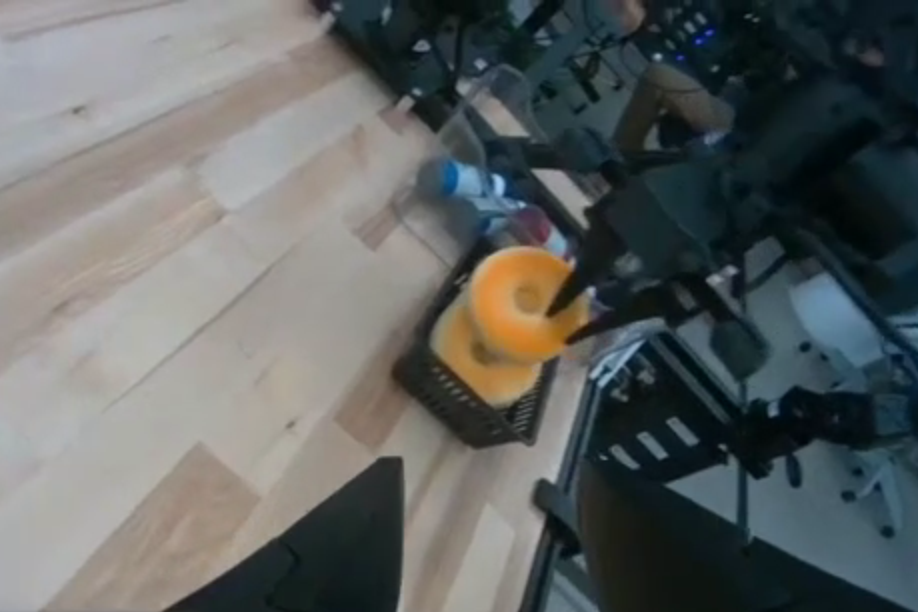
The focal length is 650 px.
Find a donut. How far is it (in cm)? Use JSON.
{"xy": [519, 279], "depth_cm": 43.9}
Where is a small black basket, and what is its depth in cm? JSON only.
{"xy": [487, 427], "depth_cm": 45.0}
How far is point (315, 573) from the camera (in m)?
0.066
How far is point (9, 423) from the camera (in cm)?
29.0
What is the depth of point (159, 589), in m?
0.298
